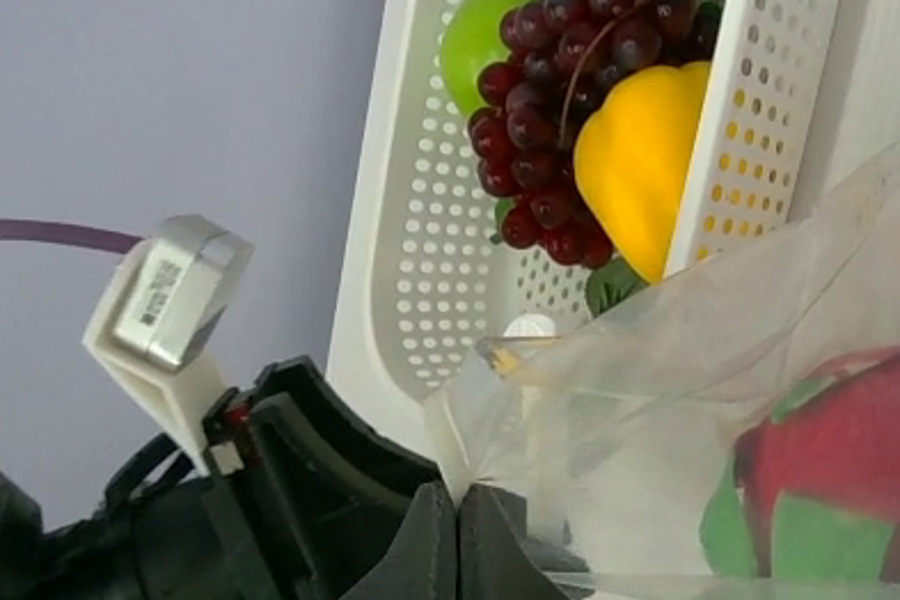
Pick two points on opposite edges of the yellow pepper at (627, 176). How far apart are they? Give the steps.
Physical size: about 7.3 cm
Endpoints: (612, 244), (651, 68)
Apparent size = sqrt((651 - 612)^2 + (244 - 68)^2) = 180 px
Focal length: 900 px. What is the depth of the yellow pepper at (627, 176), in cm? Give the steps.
Depth = focal length * physical size / apparent size = 900 * 7.3 / 180 = 36.5 cm
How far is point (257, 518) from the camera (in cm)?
26.5
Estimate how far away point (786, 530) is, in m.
0.278
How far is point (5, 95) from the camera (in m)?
0.615
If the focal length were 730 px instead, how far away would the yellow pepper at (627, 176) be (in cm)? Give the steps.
Depth = focal length * physical size / apparent size = 730 * 7.3 / 180 = 29.6 cm
